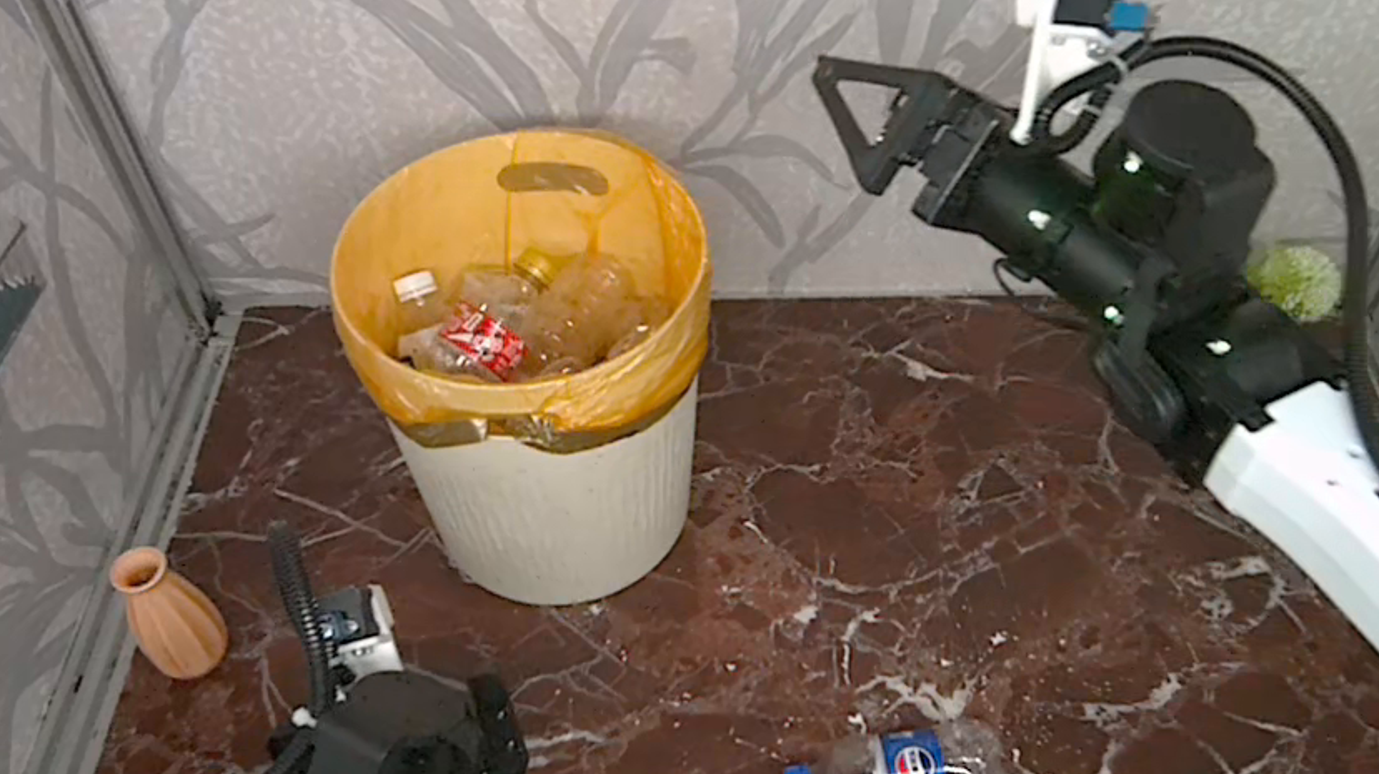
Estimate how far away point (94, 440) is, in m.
1.106
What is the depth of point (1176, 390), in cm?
55.6
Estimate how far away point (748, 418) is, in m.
1.149
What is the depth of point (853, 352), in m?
1.194
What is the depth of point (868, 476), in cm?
109.9
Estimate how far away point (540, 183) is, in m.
0.966
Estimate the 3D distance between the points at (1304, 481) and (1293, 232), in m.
0.795
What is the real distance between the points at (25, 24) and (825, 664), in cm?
82.0
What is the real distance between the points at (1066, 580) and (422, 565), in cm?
54.4
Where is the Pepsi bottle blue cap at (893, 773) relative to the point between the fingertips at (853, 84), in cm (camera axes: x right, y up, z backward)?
4.7, -43.5, -18.6
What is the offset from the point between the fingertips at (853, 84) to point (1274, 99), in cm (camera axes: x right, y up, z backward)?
21.0, -2.1, 5.1
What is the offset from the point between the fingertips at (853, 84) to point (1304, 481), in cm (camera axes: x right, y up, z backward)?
17.5, -21.1, 15.9
